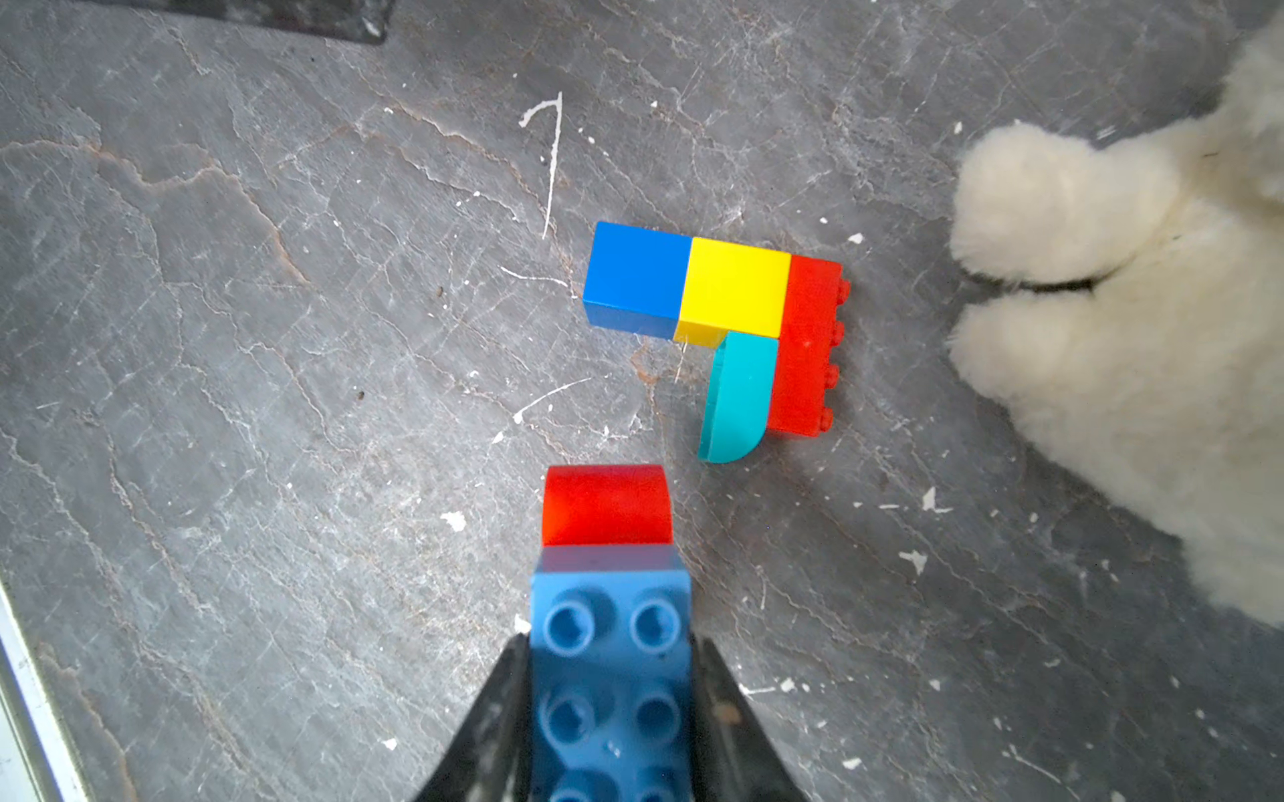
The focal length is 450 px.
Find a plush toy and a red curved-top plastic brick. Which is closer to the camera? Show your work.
Plush toy: pixel (1125, 349), depth ~ 14.3 cm
Red curved-top plastic brick: pixel (604, 502), depth ~ 9.9 cm
Depths: 9.9 < 14.3
Closer to the camera: red curved-top plastic brick
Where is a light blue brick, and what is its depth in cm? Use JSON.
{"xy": [608, 594], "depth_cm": 8.2}
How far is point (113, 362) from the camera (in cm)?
21.6
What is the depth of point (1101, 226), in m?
0.14
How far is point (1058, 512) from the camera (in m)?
0.18
